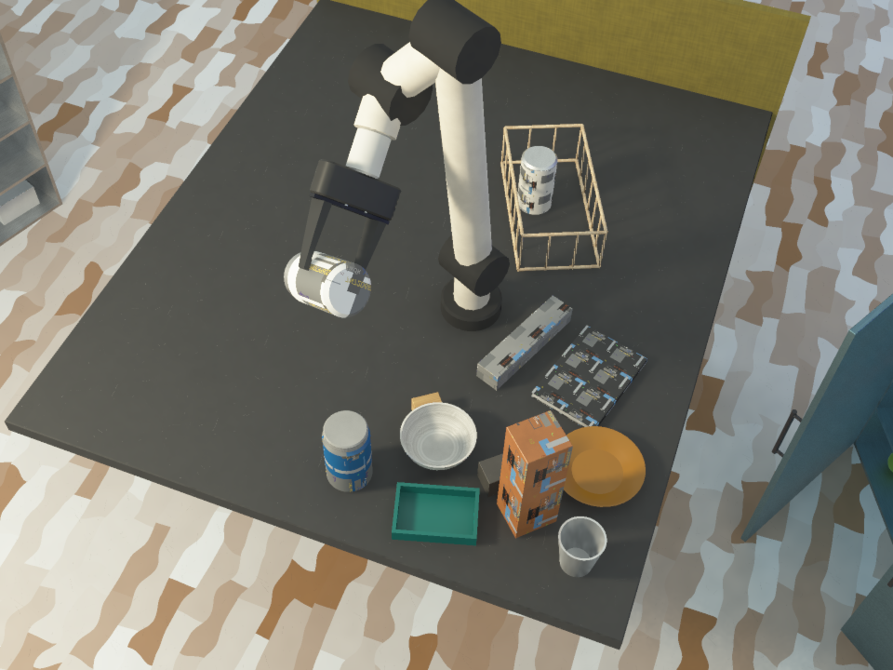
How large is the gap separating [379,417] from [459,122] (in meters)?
0.526

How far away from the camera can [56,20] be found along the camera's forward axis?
371.3 cm

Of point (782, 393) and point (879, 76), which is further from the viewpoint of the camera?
point (879, 76)

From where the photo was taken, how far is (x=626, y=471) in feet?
5.598

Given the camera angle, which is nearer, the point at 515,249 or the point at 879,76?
the point at 515,249

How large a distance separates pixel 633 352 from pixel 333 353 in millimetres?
513

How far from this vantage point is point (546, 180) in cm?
198.0

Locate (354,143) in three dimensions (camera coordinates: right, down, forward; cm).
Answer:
(-12.8, -26.8, 151.1)

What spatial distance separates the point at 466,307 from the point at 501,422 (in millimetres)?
219

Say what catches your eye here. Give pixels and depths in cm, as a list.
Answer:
- can [537,180]: 197.4 cm
- bowl [438,435]: 174.1 cm

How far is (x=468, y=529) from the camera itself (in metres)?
1.641

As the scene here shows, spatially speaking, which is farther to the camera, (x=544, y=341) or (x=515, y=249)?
(x=515, y=249)

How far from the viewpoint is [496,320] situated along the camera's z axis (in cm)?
188.6

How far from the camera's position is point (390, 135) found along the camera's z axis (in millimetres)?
1505

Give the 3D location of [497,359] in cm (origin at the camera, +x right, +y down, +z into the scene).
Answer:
(8.4, 4.1, 179.7)

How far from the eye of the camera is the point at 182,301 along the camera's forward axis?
6.244 feet

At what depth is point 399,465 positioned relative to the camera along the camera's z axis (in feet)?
5.611

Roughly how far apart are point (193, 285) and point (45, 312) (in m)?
1.199
